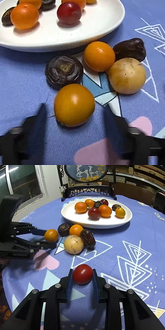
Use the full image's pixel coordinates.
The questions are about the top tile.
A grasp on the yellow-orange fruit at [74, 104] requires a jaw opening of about 0.036 m.
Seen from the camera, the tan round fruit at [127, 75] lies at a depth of 0.118 m.
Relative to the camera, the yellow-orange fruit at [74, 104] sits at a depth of 0.101 m.
